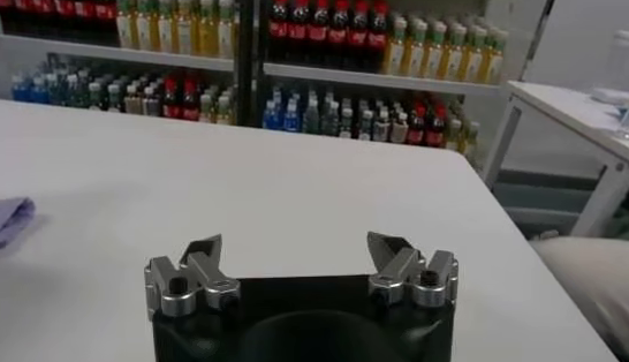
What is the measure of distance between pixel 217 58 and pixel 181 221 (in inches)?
43.97

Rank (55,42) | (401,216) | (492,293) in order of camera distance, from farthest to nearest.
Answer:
(55,42) → (401,216) → (492,293)

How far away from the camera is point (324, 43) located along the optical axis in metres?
1.399

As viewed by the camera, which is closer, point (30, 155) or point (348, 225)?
point (348, 225)

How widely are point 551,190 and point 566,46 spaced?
3.008 ft

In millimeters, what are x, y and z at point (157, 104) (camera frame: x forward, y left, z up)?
(1471, 613, 298)

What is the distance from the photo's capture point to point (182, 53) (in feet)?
4.594

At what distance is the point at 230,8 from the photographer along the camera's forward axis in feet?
4.426

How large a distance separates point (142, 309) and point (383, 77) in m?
1.259

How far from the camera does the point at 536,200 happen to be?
231.9 centimetres

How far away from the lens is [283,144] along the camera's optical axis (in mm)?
652

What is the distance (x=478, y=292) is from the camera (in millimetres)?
397

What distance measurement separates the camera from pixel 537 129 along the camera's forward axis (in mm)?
2249

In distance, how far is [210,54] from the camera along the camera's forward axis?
1.414m

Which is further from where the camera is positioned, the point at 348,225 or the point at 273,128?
the point at 273,128

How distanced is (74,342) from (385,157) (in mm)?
503

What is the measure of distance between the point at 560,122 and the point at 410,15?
0.721 m

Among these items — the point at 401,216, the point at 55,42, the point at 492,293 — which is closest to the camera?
the point at 492,293

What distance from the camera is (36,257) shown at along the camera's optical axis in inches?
14.29

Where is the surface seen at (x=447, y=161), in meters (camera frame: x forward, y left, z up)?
(0.667, -0.230, 0.033)

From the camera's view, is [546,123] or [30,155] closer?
[30,155]

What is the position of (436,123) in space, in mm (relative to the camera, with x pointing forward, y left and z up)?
(1515, -477, 224)

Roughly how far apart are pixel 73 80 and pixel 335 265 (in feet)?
4.851
